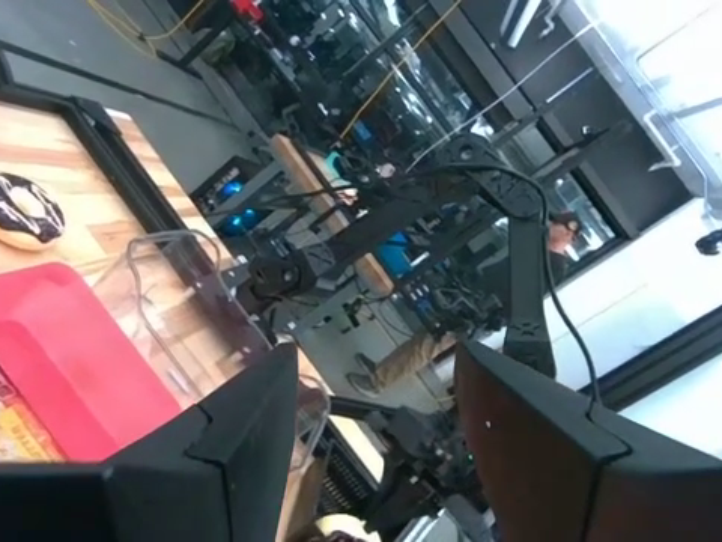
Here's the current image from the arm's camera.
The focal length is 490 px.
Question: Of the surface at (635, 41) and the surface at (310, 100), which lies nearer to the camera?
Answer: The surface at (635, 41).

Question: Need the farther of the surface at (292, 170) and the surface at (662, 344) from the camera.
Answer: The surface at (292, 170).

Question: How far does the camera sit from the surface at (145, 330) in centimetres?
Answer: 42.5 centimeters.

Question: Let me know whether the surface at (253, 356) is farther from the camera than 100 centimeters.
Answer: No.

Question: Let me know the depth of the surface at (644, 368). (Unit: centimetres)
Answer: 59.4 centimeters.

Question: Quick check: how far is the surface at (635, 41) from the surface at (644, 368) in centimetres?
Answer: 397.5 centimeters.

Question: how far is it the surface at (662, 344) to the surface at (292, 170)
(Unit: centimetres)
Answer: 162.5 centimeters.

